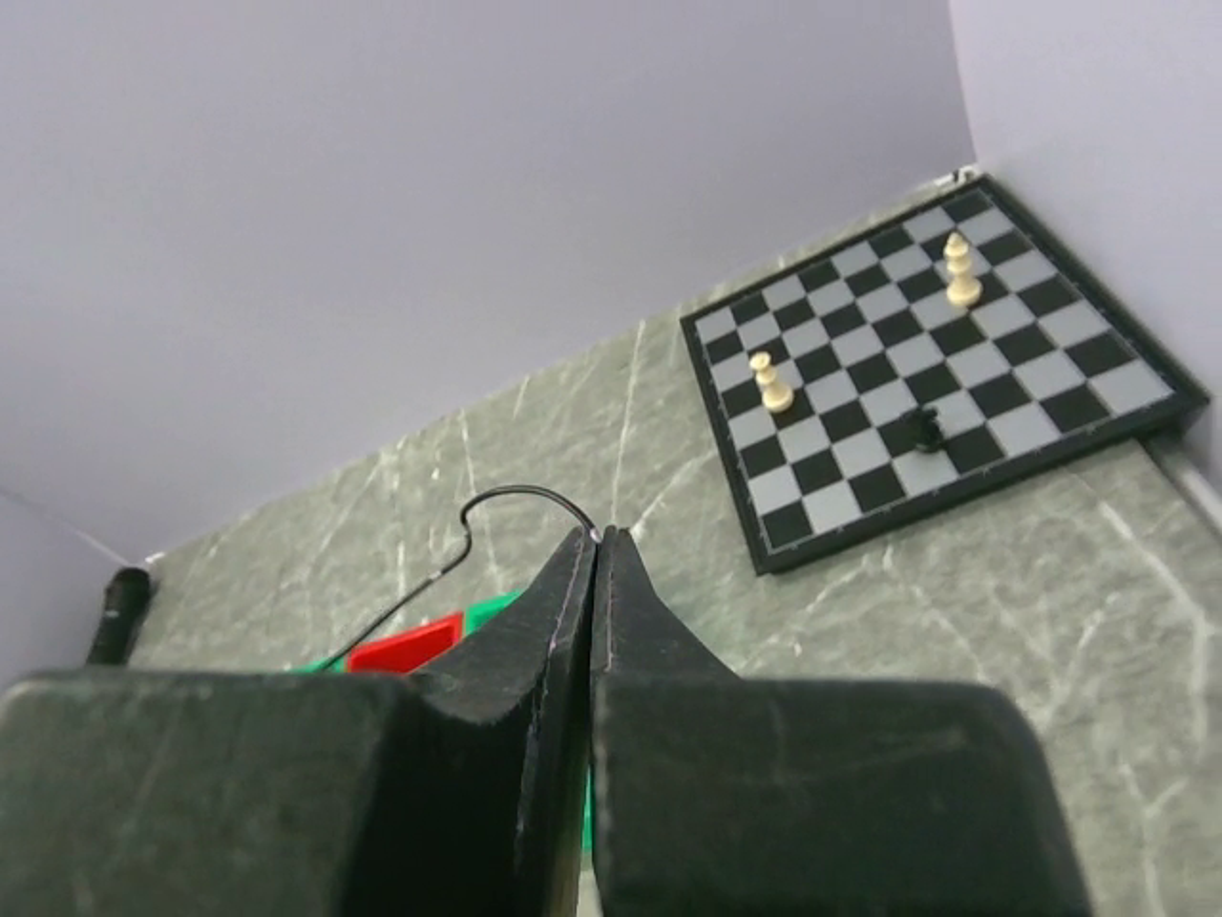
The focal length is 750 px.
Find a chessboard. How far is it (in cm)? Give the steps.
Pixel: (1037, 377)
Edge pixels: (714, 437), (1104, 290)
Apparent size = √((1104 − 714)² + (437 − 290)²) = 417 px
True size ≈ 31.7 cm
Depth = focal length × true size / apparent size = 750 × 31.7 / 417 = 57.0 cm
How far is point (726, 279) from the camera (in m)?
0.804
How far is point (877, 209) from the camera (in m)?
0.758
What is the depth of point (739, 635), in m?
0.557
